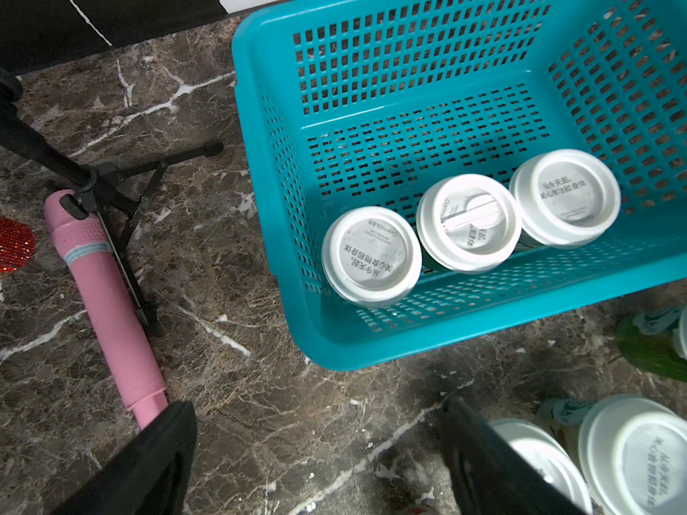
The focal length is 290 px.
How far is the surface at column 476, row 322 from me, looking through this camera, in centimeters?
17.4 cm
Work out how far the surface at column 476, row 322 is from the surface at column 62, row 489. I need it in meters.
0.356 m
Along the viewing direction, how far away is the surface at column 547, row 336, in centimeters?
28.3 cm
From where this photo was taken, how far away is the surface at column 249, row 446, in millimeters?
248 mm
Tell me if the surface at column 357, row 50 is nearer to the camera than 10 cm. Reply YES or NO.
NO
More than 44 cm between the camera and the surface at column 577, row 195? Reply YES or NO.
NO
